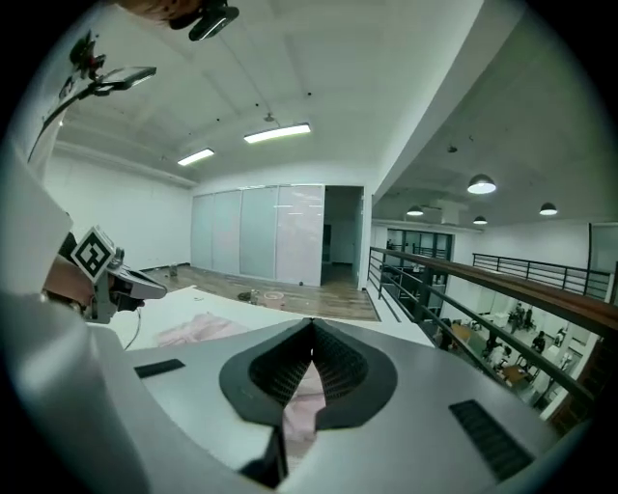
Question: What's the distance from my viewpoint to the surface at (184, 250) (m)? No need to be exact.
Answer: 2.68

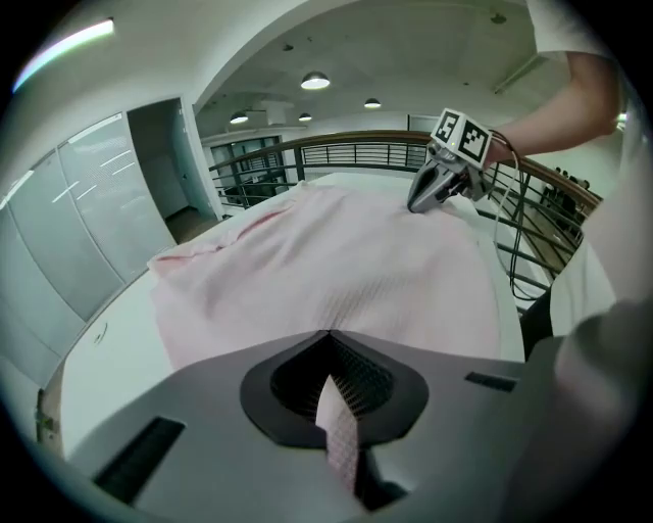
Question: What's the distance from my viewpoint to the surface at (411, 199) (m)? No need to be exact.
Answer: 0.27

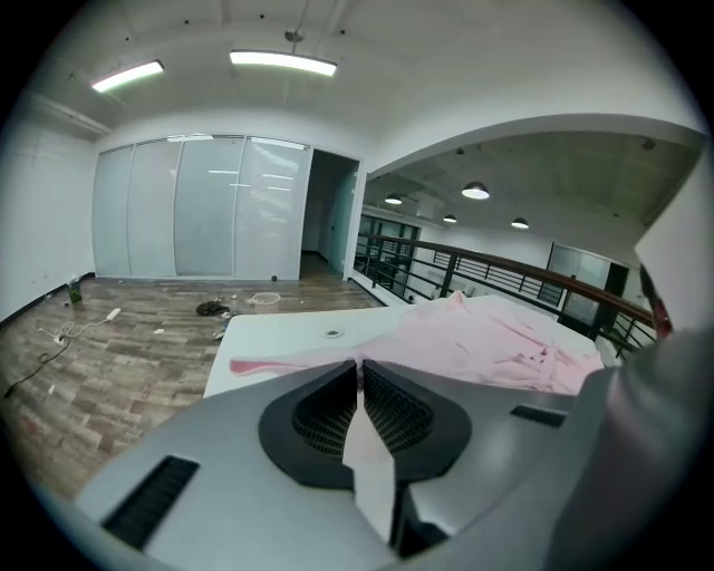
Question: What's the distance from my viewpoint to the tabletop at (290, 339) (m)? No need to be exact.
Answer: 0.30

